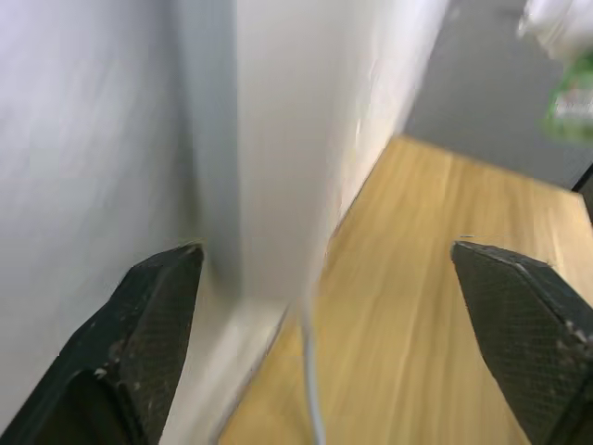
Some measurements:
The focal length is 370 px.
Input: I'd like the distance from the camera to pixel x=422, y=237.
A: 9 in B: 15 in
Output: B
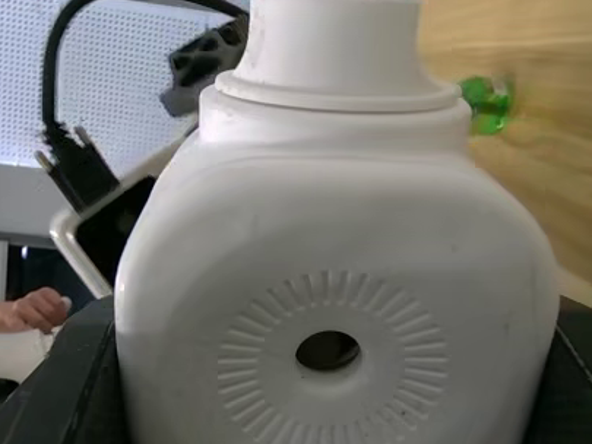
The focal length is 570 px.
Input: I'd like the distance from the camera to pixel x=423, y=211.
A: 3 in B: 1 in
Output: A
